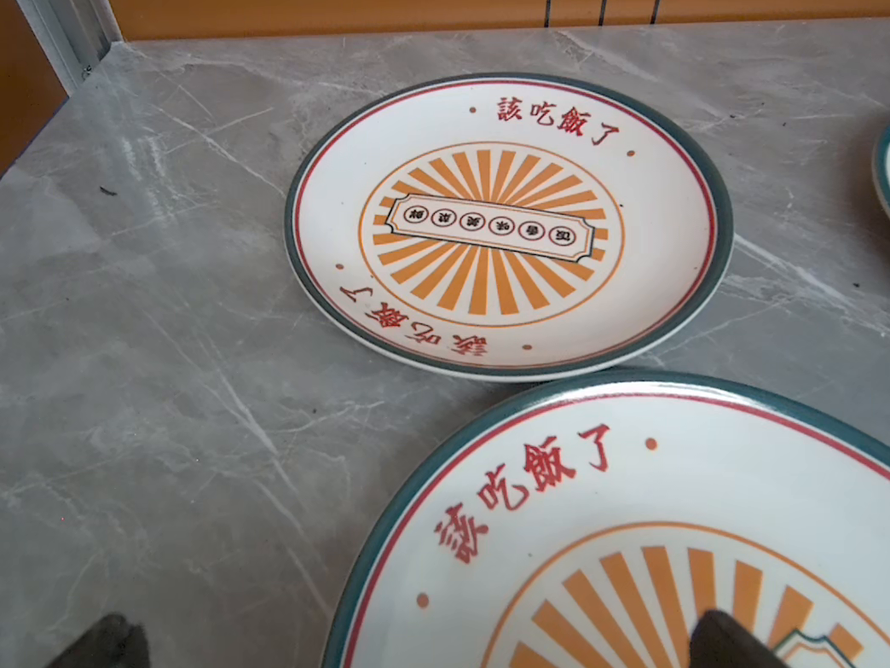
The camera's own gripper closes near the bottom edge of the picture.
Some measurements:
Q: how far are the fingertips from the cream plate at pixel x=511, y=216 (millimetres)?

~187 millimetres

